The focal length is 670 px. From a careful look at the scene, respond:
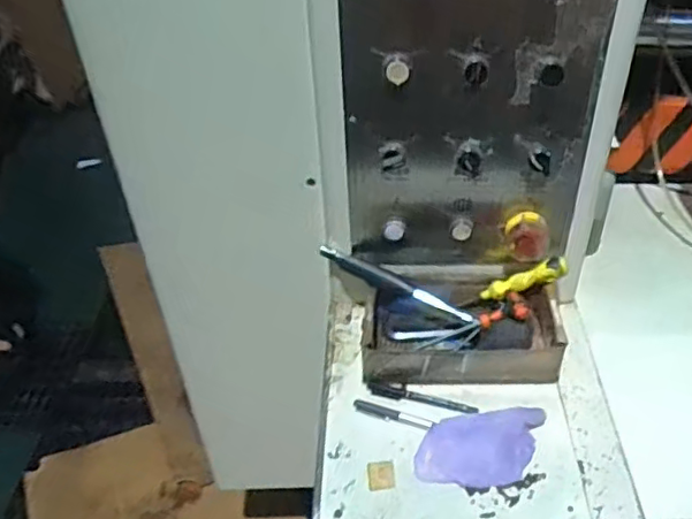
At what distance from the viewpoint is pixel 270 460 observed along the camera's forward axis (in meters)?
1.54

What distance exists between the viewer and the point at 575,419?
2.507 feet

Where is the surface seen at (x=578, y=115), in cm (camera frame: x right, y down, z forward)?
(26.8, -16.5, 76.0)

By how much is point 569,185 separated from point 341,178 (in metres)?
0.28

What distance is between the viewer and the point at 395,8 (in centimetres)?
70.1

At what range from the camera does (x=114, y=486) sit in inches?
65.88

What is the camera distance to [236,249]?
1302 mm

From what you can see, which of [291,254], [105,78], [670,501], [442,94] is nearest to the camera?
[442,94]

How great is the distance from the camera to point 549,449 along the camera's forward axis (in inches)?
28.80

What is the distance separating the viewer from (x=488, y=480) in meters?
0.70

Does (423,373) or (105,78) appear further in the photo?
(105,78)

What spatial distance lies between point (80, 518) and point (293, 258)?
32.47 inches

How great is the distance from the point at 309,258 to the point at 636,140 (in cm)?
67.9

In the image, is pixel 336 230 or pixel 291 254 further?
pixel 291 254

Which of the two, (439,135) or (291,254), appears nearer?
(439,135)

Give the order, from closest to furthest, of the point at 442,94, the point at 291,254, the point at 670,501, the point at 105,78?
the point at 442,94, the point at 670,501, the point at 105,78, the point at 291,254

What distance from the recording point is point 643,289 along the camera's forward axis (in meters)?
0.95

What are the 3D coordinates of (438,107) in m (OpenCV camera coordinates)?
(0.106, -0.169, 0.765)

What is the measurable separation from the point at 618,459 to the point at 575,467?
5.3 centimetres

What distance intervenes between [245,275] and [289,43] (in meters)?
0.45

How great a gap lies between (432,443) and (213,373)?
768 millimetres

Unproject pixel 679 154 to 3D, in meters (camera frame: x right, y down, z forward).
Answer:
(0.575, -0.182, 1.108)

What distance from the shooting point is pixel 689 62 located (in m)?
1.07
